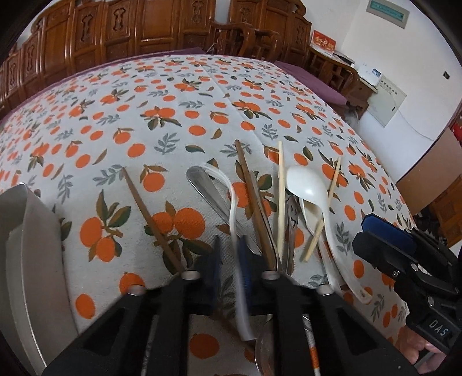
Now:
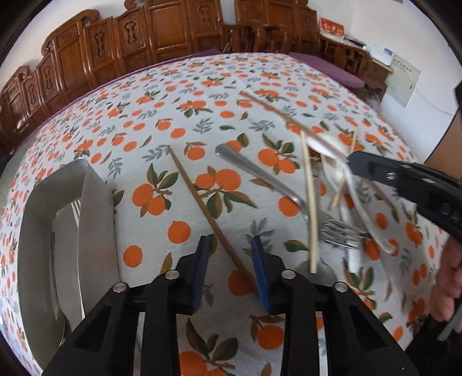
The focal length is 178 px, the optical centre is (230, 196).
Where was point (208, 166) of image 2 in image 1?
[166, 202]
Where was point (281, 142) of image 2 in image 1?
[257, 173]
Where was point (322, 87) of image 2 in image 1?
[308, 104]
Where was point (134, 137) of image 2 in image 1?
[89, 149]
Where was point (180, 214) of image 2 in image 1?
[133, 264]
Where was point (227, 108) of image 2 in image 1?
[199, 122]
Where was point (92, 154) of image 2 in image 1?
[45, 164]
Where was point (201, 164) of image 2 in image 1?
[158, 198]
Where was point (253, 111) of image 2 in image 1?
[228, 128]
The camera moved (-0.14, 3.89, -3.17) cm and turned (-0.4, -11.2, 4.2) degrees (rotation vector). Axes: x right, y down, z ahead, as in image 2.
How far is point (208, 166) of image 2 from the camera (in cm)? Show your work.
In image 1: (166, 202)
Lens distortion: small
With the camera's turn undone = (166, 202) rotated by (0.4, 11.2, -4.2) degrees = (204, 204)
Parallax in y = 204 - 166 = 38 px
Pixels from centre = 204 - 196 = 8 px
Depth = (focal length × move down - pixels from centre × move ahead) / parallax = (178 × 3.89 - 8 × (-3.17)) / 38 = (692.42 - (-25.36)) / 38 = 717.78 / 38 = 18.9 cm
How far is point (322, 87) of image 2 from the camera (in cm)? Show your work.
In image 1: (308, 104)
Lens distortion: too large to triangulate
Depth ≈ 32.7 cm
